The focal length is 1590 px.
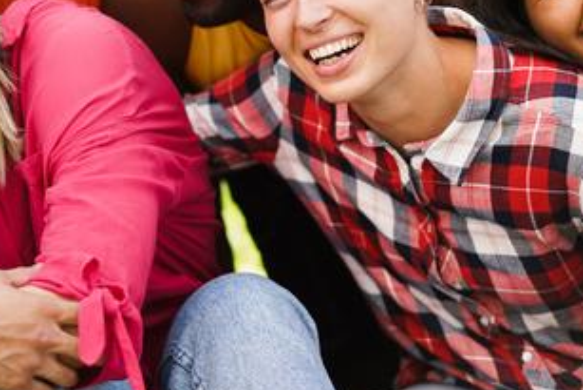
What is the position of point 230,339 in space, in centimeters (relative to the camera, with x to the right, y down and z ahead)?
(-12, 28, 312)

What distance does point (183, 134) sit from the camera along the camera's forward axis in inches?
138

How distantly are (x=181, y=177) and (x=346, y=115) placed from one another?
0.38m

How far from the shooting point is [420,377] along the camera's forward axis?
12.3ft

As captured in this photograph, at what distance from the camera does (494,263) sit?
3.41 m

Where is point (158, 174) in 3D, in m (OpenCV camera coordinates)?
(-0.28, -0.04, 3.28)

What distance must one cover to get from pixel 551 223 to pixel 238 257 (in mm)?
1789

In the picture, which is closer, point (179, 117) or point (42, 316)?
point (42, 316)

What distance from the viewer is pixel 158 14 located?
4.02 m

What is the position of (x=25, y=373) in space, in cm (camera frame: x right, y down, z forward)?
(-50, 33, 296)

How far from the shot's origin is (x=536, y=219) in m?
3.34

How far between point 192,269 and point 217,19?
0.64 m

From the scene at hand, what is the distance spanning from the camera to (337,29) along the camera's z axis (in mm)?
3327

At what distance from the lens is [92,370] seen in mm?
3044

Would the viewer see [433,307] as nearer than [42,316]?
No

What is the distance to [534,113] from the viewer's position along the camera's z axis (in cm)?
332

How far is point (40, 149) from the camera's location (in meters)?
3.27

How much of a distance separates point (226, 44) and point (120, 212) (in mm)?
1005

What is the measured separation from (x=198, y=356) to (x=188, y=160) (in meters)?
0.50

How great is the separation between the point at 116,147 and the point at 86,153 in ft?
0.21
